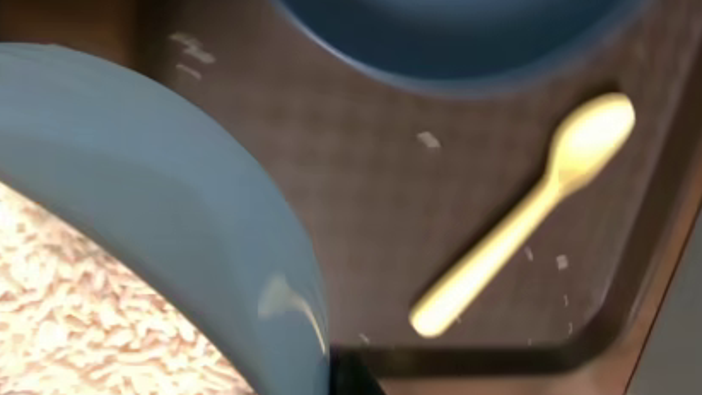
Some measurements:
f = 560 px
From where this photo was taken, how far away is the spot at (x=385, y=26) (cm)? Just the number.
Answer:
22.9
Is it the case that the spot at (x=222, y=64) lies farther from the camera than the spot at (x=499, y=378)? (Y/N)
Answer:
N
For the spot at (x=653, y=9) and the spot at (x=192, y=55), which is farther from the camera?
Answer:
spot at (x=653, y=9)
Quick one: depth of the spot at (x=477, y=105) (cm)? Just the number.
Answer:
27.6
